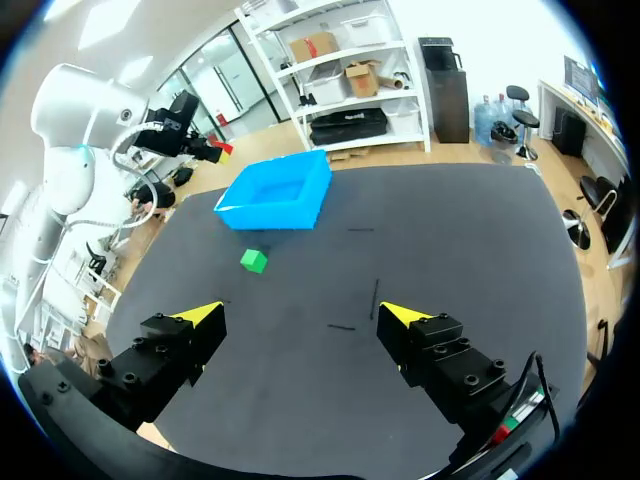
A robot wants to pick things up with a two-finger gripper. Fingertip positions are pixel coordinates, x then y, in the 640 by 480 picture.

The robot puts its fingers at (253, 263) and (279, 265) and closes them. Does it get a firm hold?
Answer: No

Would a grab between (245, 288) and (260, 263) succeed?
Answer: No

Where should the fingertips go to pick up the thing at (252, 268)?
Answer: [[242, 280], [272, 247]]

